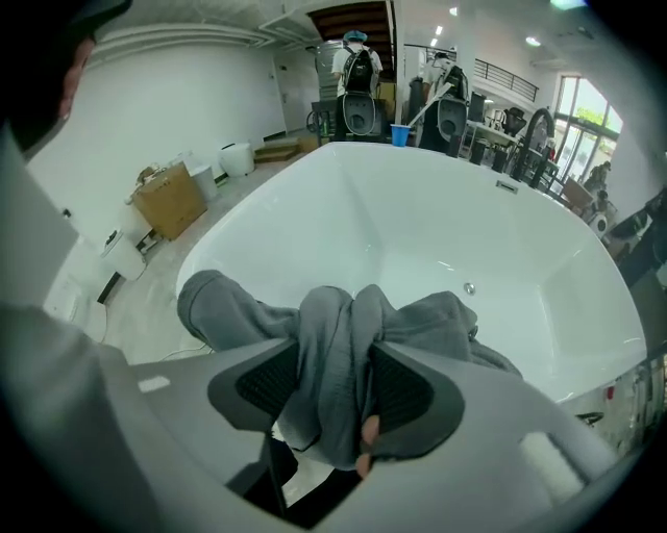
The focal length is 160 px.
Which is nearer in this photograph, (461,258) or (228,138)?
(461,258)

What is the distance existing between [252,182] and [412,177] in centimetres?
210.1

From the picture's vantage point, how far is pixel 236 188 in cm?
179.9

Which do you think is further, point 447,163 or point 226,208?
point 226,208

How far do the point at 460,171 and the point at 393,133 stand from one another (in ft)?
0.90

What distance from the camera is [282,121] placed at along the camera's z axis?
290.6cm

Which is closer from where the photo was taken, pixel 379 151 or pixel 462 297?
pixel 379 151

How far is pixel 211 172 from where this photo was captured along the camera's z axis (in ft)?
5.07

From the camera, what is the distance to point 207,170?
4.814ft

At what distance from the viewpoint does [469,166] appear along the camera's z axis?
40.4 centimetres

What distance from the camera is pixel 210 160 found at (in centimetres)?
182.3

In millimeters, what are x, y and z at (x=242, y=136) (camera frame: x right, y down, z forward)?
(-1737, -2354, 2186)

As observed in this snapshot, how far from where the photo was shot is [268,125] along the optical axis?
102.69 inches

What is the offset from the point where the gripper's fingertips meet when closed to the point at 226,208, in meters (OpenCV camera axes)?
(-1.196, -0.660, 1.370)

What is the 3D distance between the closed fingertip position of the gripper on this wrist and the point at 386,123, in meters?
2.90

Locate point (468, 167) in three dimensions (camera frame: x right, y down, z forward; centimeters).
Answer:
(46.9, -34.4, 40.7)

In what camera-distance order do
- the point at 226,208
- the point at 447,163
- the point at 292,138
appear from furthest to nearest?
the point at 292,138, the point at 226,208, the point at 447,163

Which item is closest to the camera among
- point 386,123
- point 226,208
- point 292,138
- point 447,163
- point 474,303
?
point 447,163

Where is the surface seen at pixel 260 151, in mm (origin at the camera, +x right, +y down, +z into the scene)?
(-1474, -2180, 2496)

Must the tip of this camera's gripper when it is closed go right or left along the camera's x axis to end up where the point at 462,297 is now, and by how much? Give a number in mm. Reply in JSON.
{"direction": "right", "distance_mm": 580}

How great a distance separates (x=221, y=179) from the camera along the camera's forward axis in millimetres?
2154

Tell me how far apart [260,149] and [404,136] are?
3.24m

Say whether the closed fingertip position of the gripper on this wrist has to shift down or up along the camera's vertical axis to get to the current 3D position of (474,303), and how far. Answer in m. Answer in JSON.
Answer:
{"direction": "down", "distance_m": 0.129}

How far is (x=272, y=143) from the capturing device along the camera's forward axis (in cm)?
258.7

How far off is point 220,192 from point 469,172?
2621 mm

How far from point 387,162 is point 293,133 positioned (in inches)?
149.96

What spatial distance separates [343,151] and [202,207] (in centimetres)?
183.1
